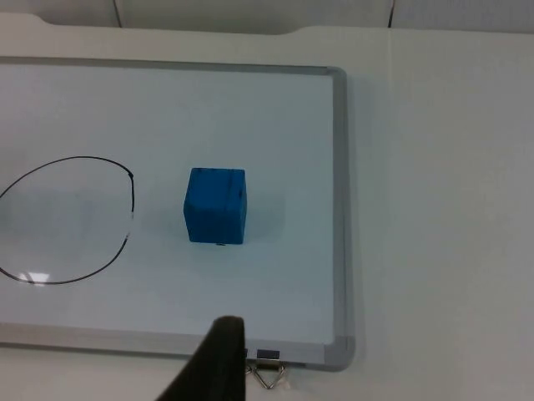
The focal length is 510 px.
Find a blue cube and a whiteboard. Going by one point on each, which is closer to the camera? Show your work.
Blue cube: pixel (215, 196), depth ≈ 44.2 cm
Whiteboard: pixel (104, 141), depth ≈ 56.9 cm
Depths: 44.2 < 56.9
Answer: blue cube
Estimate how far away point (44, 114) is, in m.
0.601
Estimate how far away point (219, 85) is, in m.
0.630
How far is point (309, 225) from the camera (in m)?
0.489
